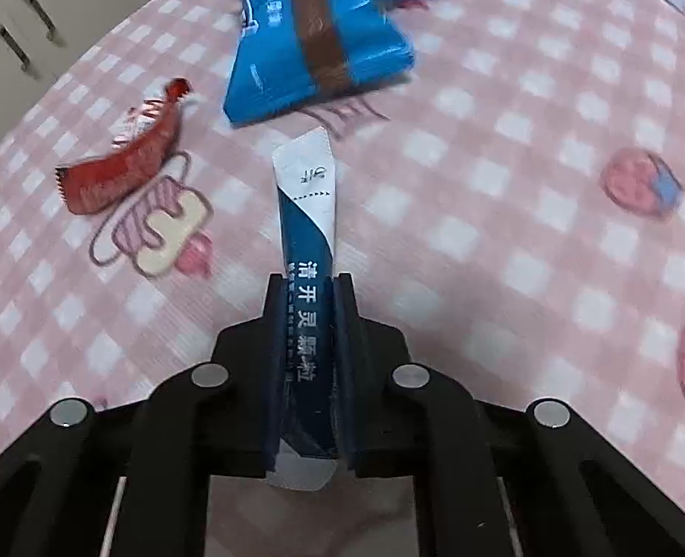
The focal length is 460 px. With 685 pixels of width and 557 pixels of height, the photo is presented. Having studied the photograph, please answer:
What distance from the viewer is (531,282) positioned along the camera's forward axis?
12.7 cm

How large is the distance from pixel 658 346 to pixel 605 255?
0.111 ft

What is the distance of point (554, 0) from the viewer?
0.164 m

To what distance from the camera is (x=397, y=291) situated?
133 mm

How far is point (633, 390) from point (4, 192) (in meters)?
0.265

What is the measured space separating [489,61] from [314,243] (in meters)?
0.103

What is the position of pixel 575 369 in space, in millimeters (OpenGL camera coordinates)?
(64, -28, -116)

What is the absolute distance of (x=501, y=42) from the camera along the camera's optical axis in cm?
16.0

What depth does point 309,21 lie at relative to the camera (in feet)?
0.455

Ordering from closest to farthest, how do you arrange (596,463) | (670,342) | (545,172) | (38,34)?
(596,463) < (670,342) < (545,172) < (38,34)

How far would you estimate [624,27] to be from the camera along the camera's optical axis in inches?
6.01

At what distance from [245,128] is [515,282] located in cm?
11.2

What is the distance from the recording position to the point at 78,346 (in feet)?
0.465

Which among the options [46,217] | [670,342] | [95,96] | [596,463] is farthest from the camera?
[95,96]

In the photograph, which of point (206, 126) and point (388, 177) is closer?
point (388, 177)

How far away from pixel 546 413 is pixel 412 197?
8.6 centimetres

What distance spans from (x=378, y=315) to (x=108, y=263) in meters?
0.098

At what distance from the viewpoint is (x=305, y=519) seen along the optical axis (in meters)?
0.113

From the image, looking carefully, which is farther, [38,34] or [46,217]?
[38,34]

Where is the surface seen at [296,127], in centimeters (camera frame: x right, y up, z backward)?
(-1.7, 5.5, -16.1)

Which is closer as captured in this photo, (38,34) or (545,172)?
(545,172)

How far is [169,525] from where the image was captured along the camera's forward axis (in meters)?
0.052

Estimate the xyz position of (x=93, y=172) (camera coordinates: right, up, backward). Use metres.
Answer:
(-0.086, 0.033, -0.139)
